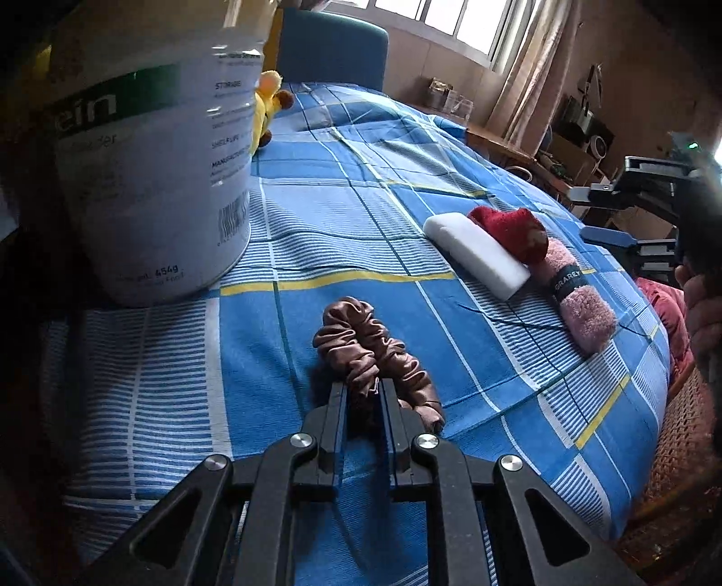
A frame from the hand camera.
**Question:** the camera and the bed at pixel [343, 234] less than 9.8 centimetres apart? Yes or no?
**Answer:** No

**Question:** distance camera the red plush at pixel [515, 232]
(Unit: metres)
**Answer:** Approx. 0.218 metres

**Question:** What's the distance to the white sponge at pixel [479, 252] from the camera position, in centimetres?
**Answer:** Approx. 20.6 centimetres

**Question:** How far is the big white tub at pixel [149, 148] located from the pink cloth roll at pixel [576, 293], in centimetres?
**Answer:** Approx. 30.4 centimetres

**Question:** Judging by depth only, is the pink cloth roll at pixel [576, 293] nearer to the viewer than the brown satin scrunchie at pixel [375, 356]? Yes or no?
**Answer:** No

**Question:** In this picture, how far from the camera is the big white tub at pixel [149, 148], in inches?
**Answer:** Approx. 2.8 inches

